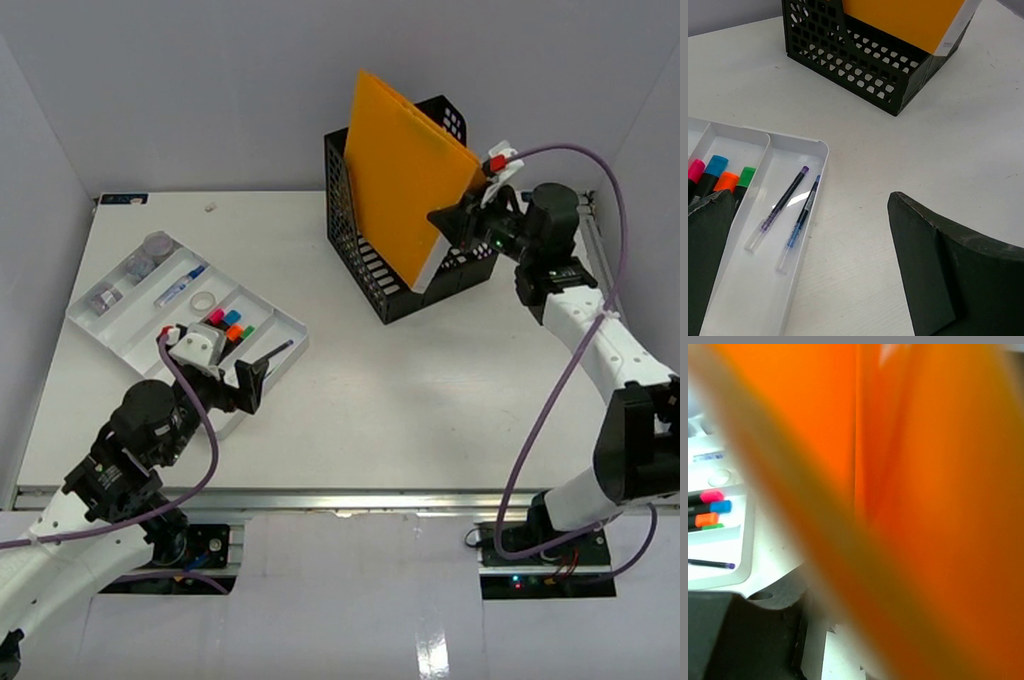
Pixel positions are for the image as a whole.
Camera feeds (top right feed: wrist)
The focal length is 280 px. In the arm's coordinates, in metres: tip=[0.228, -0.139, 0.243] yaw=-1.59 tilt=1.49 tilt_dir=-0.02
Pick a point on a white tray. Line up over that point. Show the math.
White tray: at (800, 138)
Spot straight below the gripper: (809, 289)
Error right in the image ≈ -0.019 m
Error up in the image ≈ 0.192 m
Image right, in the arm's axes = (cos(yaw), sin(yaw)) = (cos(-1.59), sin(-1.59)) = (-0.019, -1.000)
Image up, in the arm's axes = (-sin(yaw), cos(yaw)) = (1.000, -0.019)
Move = error right · image right + error up · image up = -0.019 · (-0.019, -1.000) + 0.192 · (1.000, -0.019) = (0.192, 0.015) m
New position = tip + move = (0.228, -0.139) + (0.192, 0.015) = (0.420, -0.124) m
Distance to move = √(0.192² + 0.015²) = 0.193 m
Already lined up (within 0.02 m)? 0.193 ≥ 0.02, so no
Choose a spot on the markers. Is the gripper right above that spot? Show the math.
Markers: at (710, 178)
Spot straight below the gripper: (809, 289)
Error right in the image ≈ -0.142 m
Error up in the image ≈ 0.137 m
Image right, in the arm's axes = (cos(yaw), sin(yaw)) = (cos(-1.59), sin(-1.59)) = (-0.019, -1.000)
Image up, in the arm's axes = (-sin(yaw), cos(yaw)) = (1.000, -0.019)
Move = error right · image right + error up · image up = -0.142 · (-0.019, -1.000) + 0.137 · (1.000, -0.019) = (0.140, 0.139) m
New position = tip + move = (0.228, -0.139) + (0.140, 0.139) = (0.368, 0.000) m
Distance to move = √(0.140² + 0.139²) = 0.197 m
Lined up (within 0.02 m)? 0.197 ≥ 0.02, so no
